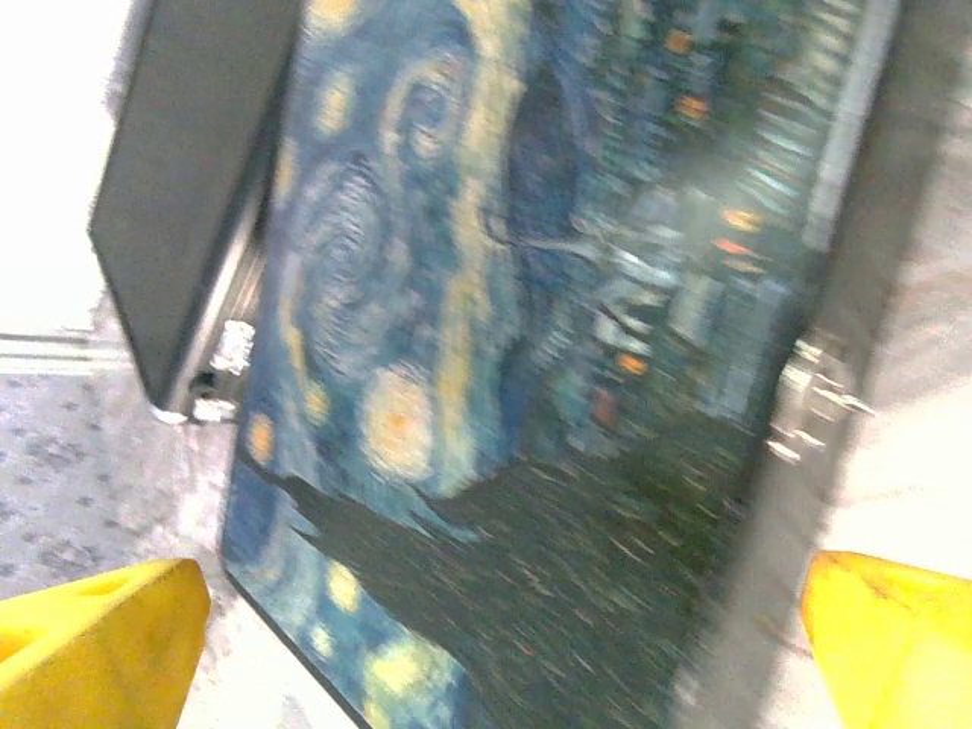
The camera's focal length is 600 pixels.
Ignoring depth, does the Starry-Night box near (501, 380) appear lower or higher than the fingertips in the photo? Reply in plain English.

In the photo, the Starry-Night box near (501, 380) appears higher than the fingertips.

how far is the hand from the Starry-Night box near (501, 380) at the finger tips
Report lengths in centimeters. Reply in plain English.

The distance from the fingertips to the Starry-Night box near (501, 380) is 5.2 centimetres.

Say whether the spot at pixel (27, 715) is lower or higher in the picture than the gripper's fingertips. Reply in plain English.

In the picture, the spot at pixel (27, 715) appears lower than the gripper's fingertips.

